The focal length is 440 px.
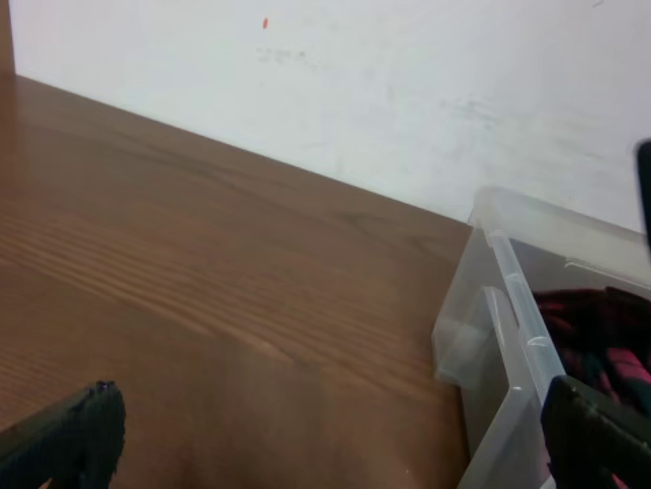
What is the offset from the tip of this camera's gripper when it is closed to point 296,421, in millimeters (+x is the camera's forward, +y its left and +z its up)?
(188, 18, -80)

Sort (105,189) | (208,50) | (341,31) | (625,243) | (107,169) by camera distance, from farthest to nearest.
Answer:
(208,50) → (341,31) → (107,169) → (105,189) → (625,243)

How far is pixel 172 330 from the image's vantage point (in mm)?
318

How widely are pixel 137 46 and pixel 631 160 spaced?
0.645 metres

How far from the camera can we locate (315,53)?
0.544 meters

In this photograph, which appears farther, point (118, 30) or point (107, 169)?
point (118, 30)

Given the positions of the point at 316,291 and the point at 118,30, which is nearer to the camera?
the point at 316,291

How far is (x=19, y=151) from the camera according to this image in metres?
0.462

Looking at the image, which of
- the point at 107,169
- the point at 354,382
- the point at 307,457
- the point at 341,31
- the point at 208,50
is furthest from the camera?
the point at 208,50

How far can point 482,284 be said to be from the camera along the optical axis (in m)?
0.282

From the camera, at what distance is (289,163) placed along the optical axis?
62.1 cm

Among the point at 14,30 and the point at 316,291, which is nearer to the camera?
the point at 316,291

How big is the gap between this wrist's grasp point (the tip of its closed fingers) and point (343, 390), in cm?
23.2

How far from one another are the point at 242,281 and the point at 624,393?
282mm

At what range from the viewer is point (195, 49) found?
0.569m

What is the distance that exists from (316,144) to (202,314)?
0.333 m

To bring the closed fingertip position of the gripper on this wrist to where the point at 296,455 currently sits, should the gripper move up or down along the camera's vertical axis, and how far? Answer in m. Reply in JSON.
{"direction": "down", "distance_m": 0.093}

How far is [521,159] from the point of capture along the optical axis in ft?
1.835

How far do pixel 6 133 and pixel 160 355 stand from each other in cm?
36.4

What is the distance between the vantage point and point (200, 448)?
9.90 inches

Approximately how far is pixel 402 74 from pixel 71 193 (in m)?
0.391

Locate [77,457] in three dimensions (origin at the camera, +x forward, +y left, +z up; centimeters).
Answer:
(8.2, 4.7, -4.0)

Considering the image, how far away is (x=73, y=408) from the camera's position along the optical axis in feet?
0.263

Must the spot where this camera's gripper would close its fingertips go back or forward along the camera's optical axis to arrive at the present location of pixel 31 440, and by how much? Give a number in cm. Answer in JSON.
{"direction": "back", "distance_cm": 2.6}

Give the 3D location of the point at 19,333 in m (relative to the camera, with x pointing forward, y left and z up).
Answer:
(0.282, 0.198, -0.057)

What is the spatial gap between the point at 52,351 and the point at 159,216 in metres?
0.181

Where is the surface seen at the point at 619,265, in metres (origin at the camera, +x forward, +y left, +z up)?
(0.362, -0.243, -0.017)
